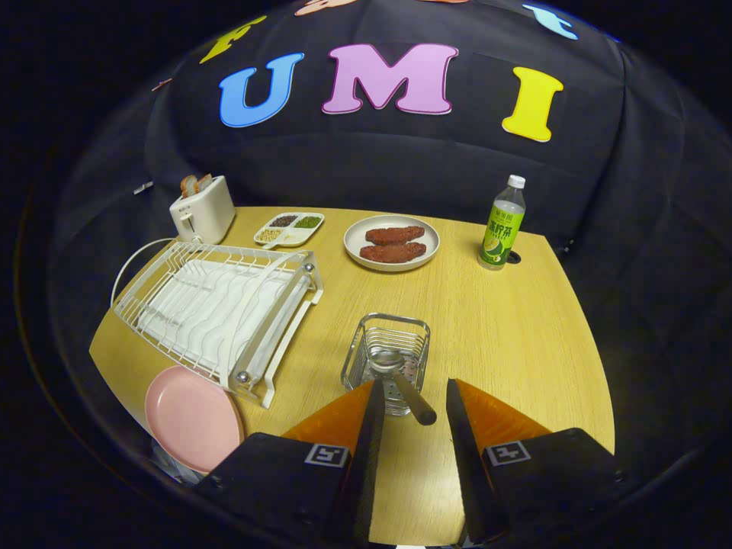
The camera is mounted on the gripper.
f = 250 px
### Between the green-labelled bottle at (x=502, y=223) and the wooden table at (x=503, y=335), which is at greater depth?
green-labelled bottle

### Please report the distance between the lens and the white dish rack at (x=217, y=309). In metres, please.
0.384

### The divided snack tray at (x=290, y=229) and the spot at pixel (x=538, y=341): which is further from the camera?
divided snack tray at (x=290, y=229)

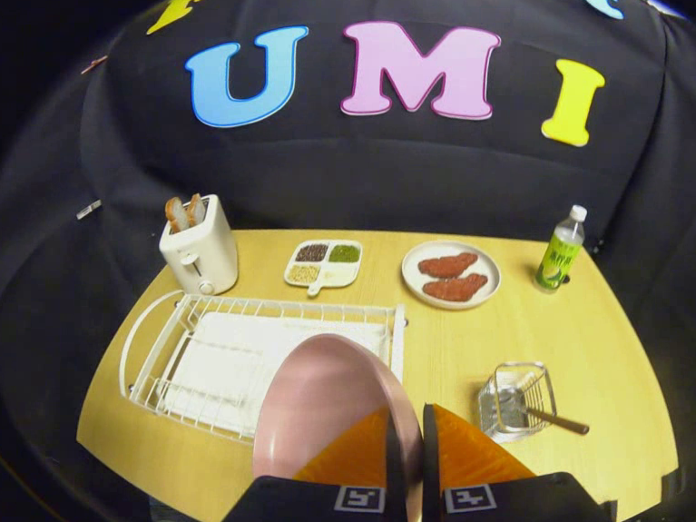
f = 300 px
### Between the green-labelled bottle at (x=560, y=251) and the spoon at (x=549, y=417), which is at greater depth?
green-labelled bottle

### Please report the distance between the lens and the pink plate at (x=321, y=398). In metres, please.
0.201

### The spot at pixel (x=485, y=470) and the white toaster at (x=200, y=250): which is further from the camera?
white toaster at (x=200, y=250)

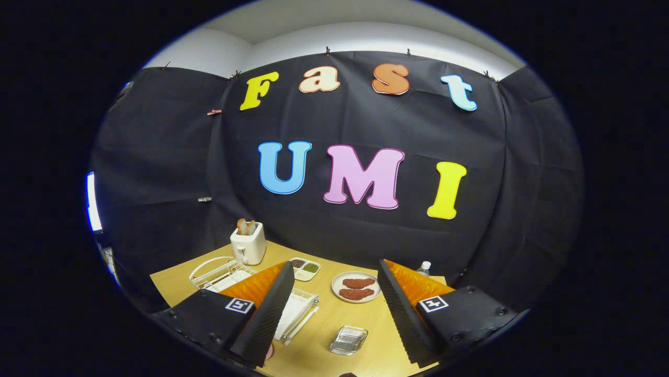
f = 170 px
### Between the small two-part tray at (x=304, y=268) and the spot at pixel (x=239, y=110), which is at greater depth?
spot at pixel (x=239, y=110)

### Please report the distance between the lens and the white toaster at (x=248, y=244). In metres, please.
0.612

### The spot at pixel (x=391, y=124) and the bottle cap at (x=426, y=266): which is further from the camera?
spot at pixel (x=391, y=124)

